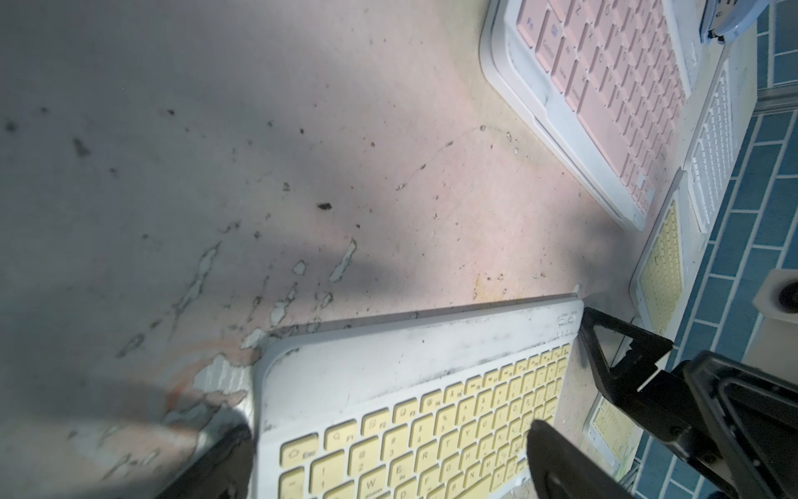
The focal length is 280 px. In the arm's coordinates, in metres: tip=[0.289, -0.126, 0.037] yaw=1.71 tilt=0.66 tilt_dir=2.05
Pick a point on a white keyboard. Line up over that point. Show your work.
White keyboard: pixel (397, 409)
Going straight down, the gripper lands at: (358, 388)
Error right in the image: about 0.018 m
Error up in the image: about -0.019 m
Image right, in the arm's axes = (cos(yaw), sin(yaw)) = (cos(1.71), sin(1.71)) = (-0.139, 0.990)
Image up, in the arm's axes = (-sin(yaw), cos(yaw)) = (-0.990, -0.139)
Move = error right * image right + error up * image up = 0.018 * (-0.139, 0.990) + (-0.019) * (-0.990, -0.139) = (0.016, 0.020) m
Goal = tip + move = (0.289, -0.126) + (0.016, 0.020) = (0.305, -0.106) m
Length of the move = sqrt(0.016^2 + 0.020^2) = 0.026 m
Already lined up (within 0.02 m)? 0.026 >= 0.02, so no
